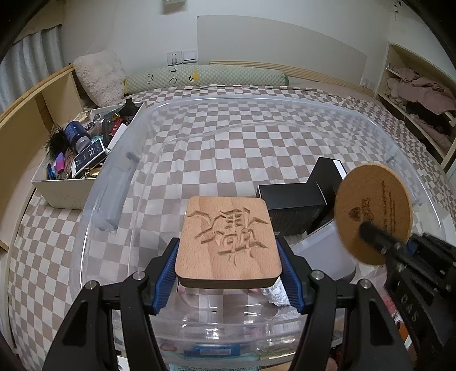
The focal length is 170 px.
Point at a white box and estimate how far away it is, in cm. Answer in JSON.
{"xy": [76, 195], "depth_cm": 27.2}
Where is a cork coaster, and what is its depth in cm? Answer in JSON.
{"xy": [371, 193], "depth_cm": 11.1}
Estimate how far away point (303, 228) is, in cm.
27.0
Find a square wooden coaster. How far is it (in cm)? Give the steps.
Location: (227, 245)
Edge pixels: (180, 241), (276, 244)
Apparent span = √((276 − 180)² + (244 − 241)²) = 96 px
Real span ≈ 6.0 cm
Distance from the camera = focal length × real span ÷ apparent span = 170 × 6.0 ÷ 96 = 10.6 cm
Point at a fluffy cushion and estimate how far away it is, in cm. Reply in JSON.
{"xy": [100, 74], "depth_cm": 48.0}
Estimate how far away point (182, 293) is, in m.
0.24
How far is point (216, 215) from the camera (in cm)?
12.3
